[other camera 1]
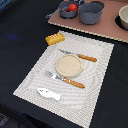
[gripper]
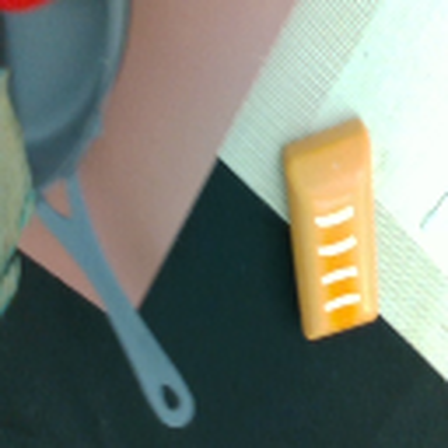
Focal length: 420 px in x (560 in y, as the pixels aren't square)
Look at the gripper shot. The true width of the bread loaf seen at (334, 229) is 4.6cm.
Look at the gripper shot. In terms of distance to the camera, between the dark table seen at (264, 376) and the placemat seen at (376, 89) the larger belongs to the dark table.
